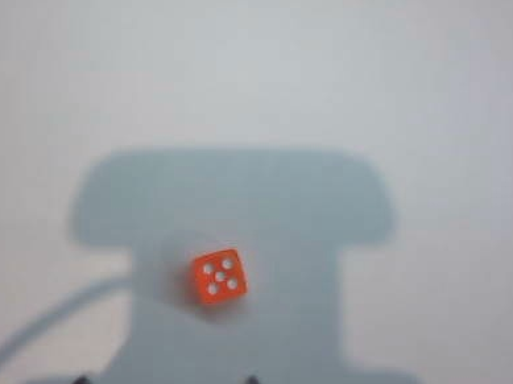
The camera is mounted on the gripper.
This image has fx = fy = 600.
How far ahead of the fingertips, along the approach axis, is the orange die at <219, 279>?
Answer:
~4.6 cm
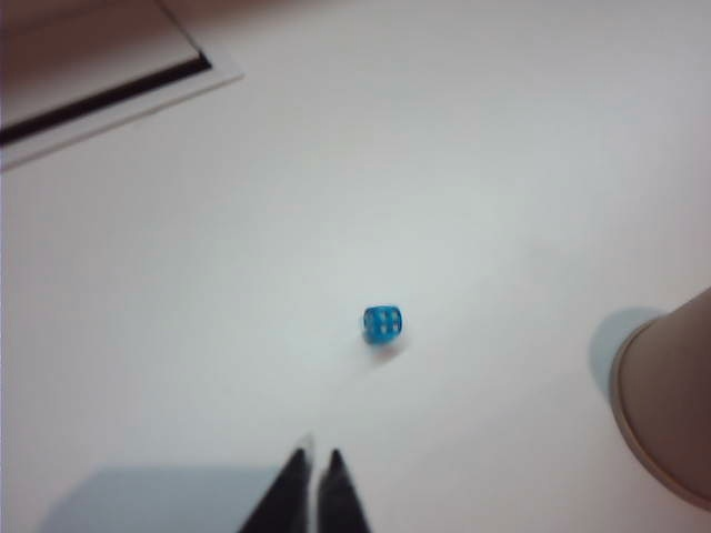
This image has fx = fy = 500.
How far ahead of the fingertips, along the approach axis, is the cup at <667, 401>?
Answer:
~5.9 cm
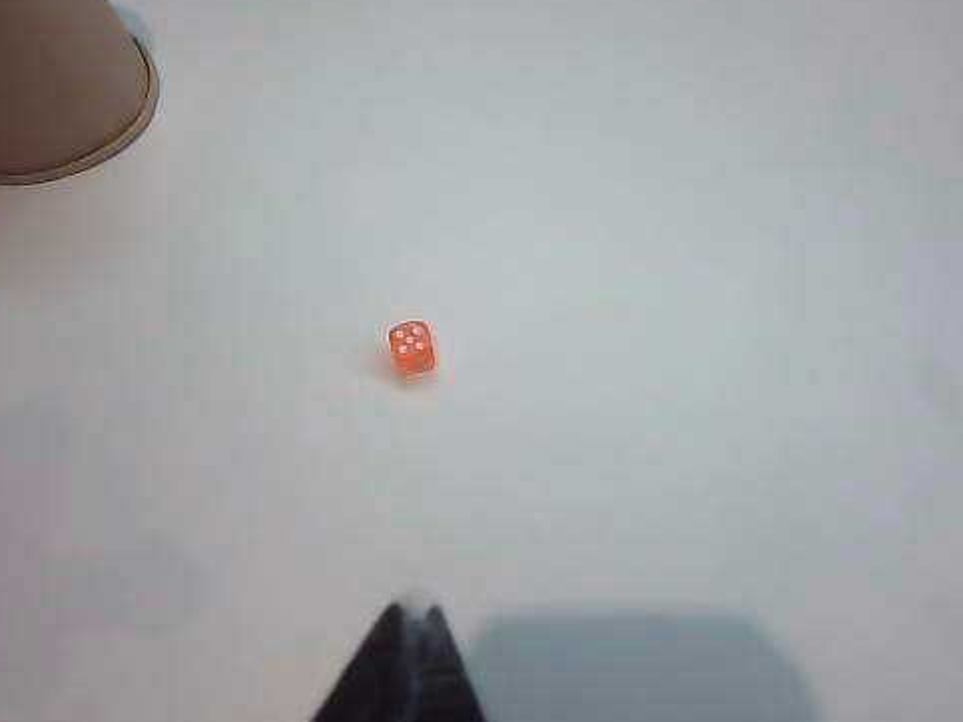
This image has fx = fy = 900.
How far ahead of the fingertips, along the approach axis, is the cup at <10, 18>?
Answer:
~19.3 cm
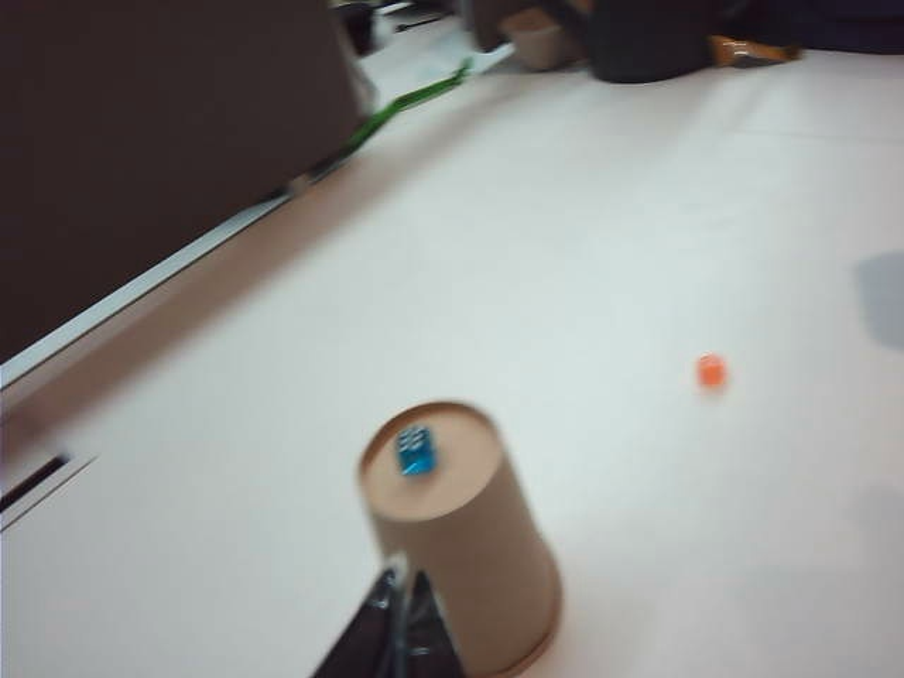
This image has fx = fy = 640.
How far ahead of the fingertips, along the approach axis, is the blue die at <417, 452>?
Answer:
~11.0 cm
